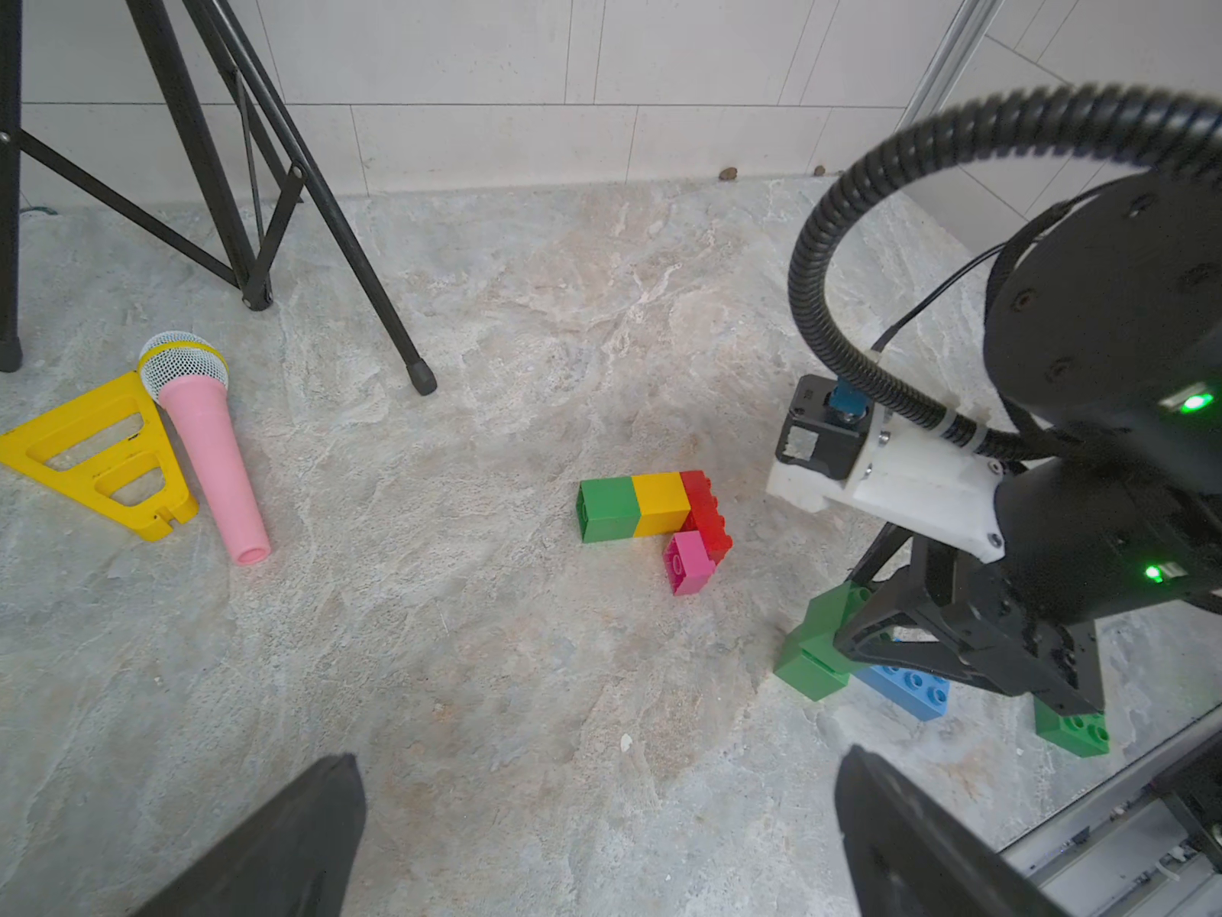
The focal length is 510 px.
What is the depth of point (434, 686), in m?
0.30
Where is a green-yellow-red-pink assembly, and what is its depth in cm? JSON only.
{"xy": [654, 513], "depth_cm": 35.5}
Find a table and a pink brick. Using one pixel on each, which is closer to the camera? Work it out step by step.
Table: at (444, 675), depth ≈ 30.5 cm
Pink brick: at (689, 562), depth ≈ 33.7 cm
Comparison: 30.5 < 33.7
Closer to the camera: table
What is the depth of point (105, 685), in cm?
27.8
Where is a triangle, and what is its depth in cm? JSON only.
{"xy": [19, 444], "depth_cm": 33.1}
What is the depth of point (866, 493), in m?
0.21
